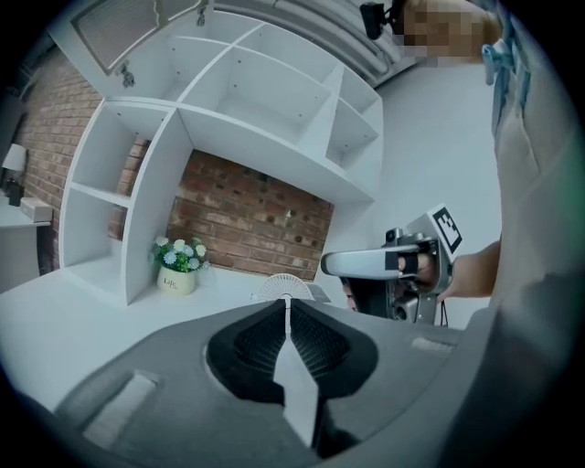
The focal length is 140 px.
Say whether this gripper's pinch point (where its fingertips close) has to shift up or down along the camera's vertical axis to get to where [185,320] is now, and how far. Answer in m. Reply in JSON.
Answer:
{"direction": "down", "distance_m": 0.176}

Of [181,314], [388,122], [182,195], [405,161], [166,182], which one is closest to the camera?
[181,314]

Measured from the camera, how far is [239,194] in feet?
1.893

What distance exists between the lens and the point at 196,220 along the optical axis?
0.515 m

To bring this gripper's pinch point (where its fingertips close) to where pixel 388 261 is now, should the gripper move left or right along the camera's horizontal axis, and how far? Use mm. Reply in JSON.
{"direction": "right", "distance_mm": 89}

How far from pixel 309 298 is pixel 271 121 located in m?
0.728

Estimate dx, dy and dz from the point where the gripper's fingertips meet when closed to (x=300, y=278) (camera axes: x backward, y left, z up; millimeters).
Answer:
(-638, -46, -205)

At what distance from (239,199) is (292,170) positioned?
0.269 m

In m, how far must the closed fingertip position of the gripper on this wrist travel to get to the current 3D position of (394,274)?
0.095

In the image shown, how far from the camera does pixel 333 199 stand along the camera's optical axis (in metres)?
0.645

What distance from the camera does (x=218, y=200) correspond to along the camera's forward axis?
1.783ft

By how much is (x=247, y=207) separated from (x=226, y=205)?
0.092 metres

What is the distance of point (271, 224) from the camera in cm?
64.9

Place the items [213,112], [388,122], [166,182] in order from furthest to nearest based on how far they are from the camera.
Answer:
[388,122] → [166,182] → [213,112]

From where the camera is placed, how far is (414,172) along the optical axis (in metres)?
0.516

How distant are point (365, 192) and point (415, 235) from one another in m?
0.382

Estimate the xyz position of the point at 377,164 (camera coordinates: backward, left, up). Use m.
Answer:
(-0.497, -0.368, 0.291)

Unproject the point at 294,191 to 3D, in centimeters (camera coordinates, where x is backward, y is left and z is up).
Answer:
(-68.0, -2.1, 20.6)

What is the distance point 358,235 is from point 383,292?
41.8 centimetres

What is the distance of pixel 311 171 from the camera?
43.3 centimetres

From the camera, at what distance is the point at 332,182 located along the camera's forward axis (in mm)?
464

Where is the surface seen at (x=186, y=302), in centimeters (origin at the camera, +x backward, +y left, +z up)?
(-33.9, 32.2, -21.6)

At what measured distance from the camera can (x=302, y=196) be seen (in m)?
0.699

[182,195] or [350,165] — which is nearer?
[182,195]

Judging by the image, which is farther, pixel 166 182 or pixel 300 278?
pixel 300 278

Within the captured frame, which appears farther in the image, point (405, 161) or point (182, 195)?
point (405, 161)

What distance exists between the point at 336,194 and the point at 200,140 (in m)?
0.554
